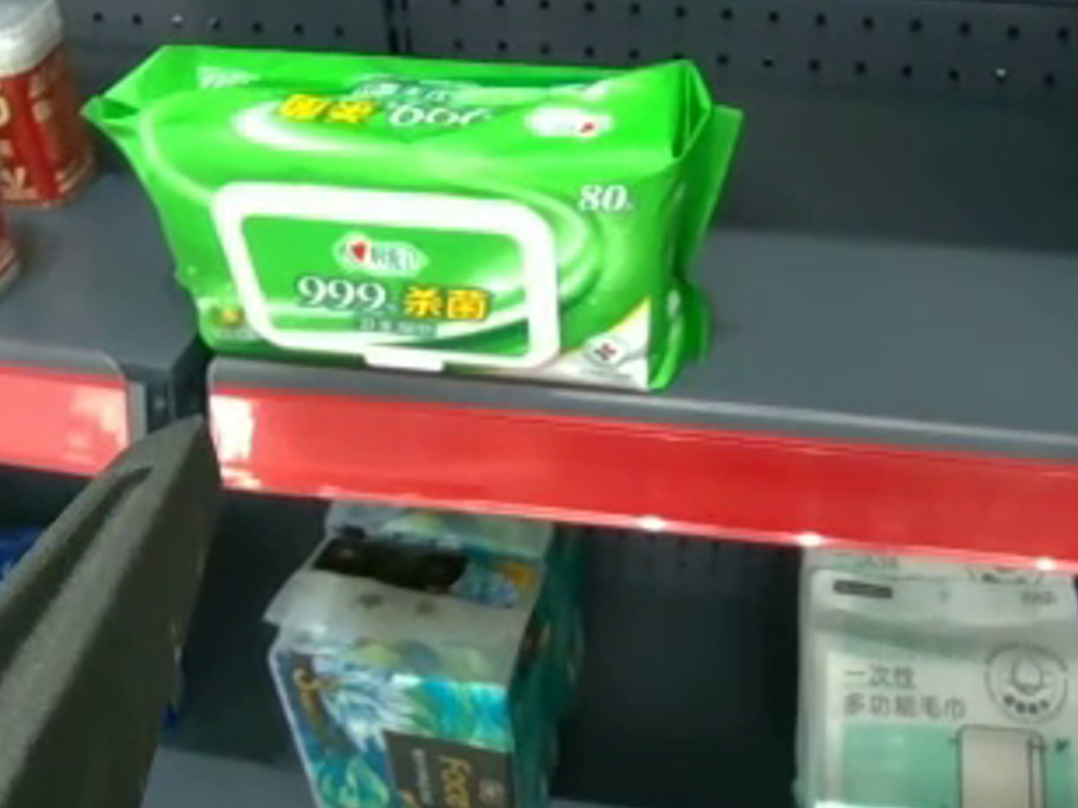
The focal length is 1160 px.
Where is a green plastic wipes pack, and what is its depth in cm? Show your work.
Location: (435, 215)
Opposite edges: (155, 207), (704, 227)
Size in pixels = sqrt((704 - 155)**2 + (227 - 207)**2) = 549 px
Physical size ~ 18.1 cm
Depth = focal length * physical size / size in pixels = 1160 * 18.1 / 549 = 38.2 cm
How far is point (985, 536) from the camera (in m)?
0.41
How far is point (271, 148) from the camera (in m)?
0.36
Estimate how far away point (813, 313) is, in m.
0.46
